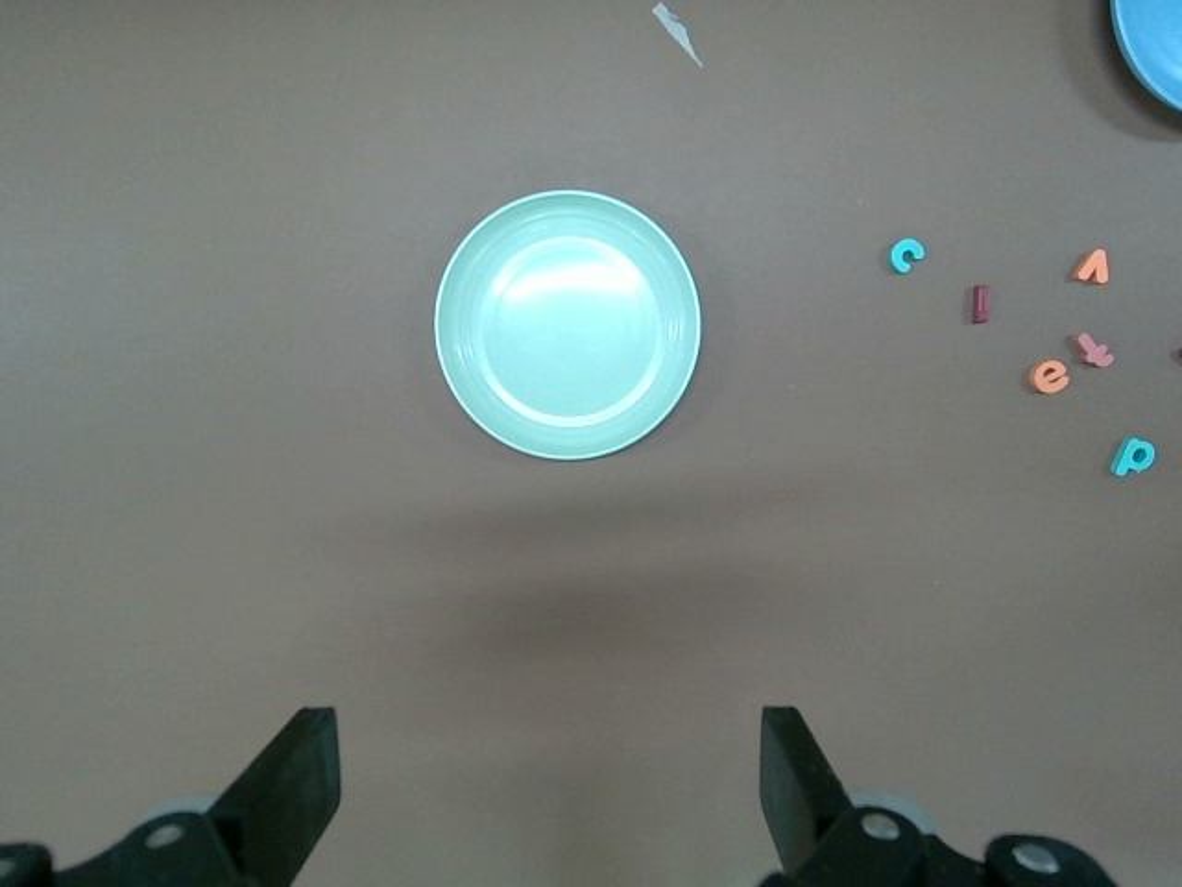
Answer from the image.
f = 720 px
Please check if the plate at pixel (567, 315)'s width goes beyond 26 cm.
No
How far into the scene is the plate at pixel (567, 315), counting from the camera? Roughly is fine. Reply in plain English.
The plate at pixel (567, 315) appears at a camera distance of 22 in.
